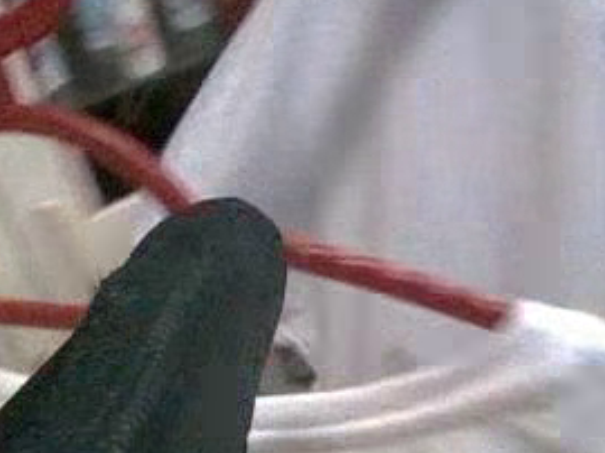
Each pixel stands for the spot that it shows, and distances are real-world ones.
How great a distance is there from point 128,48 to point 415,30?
624 millimetres

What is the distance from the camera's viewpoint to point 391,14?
305 mm

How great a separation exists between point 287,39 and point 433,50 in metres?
0.05

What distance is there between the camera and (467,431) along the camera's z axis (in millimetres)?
199

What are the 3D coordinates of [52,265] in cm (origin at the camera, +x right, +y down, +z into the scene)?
(-23.1, 3.6, 89.9)

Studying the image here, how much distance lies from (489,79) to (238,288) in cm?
22.9

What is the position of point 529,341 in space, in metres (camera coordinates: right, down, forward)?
(0.045, 0.023, 0.179)

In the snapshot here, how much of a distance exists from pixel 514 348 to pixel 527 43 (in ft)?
0.45

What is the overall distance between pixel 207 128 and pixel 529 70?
125 mm

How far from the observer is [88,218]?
2.951 ft

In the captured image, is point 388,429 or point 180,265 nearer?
point 180,265

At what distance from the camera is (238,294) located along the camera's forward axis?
0.09 m

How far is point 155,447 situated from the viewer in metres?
0.07

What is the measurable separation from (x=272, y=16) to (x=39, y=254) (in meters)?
0.62

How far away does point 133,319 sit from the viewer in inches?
3.02

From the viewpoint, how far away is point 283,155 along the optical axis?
342 millimetres

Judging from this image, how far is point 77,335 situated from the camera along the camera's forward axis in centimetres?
7.7

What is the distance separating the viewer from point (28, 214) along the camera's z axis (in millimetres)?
872

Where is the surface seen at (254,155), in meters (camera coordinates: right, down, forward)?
(-0.017, -0.026, 0.344)
